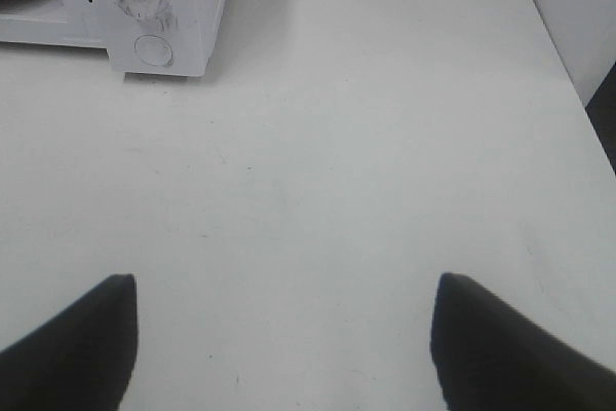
Would rotating the camera to the left push the round button located at (154, 50) further from the centre of view? no
To set a sponge in the opposite half of the image from the round button located at (154, 50), should the robot put it in the right or left half? right
